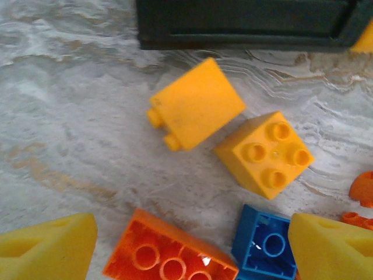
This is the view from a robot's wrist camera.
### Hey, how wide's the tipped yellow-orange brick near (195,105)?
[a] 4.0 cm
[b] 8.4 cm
[a] 4.0 cm

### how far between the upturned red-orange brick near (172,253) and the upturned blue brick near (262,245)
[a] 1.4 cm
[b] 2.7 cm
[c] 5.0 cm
[c] 5.0 cm

